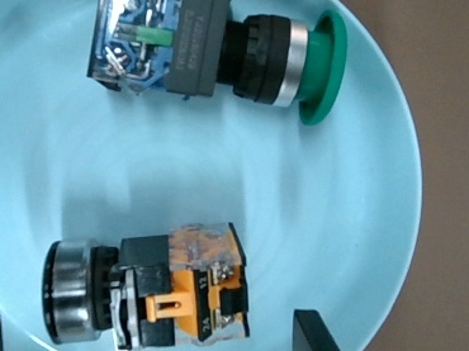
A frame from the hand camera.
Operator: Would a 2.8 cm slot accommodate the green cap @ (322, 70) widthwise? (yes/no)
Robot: yes
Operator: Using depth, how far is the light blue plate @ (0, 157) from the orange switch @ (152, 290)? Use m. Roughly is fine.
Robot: My estimate is 0.08 m.
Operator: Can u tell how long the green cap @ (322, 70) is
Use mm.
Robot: Around 36 mm long.
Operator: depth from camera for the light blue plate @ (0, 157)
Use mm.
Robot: I'd say 181 mm.
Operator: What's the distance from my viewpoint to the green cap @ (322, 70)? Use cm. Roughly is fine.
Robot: Approximately 16 cm.
